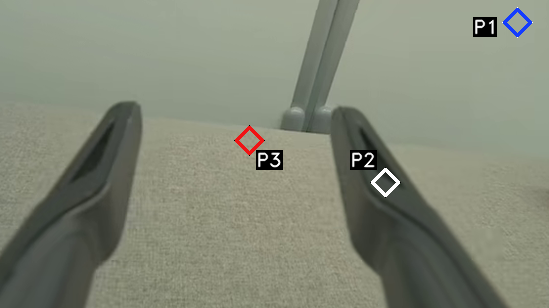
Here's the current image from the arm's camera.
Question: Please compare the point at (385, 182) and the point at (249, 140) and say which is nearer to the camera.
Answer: the point at (385, 182)

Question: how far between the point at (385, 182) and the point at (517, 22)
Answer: roughly 89.3 cm

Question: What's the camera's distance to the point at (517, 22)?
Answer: roughly 85.7 cm

